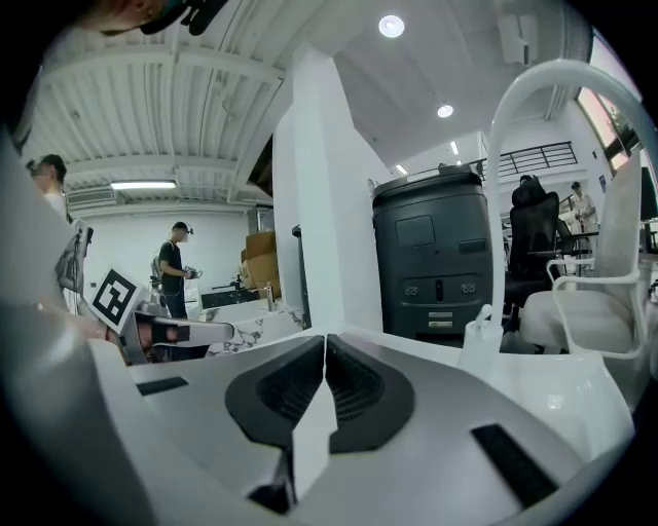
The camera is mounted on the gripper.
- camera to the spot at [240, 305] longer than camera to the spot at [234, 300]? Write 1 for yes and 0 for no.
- 0
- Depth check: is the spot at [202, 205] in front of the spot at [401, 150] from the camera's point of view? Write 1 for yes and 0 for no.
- 1
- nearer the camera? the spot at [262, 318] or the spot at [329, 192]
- The spot at [329, 192]
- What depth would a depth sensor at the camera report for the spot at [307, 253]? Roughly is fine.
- Around 62 cm
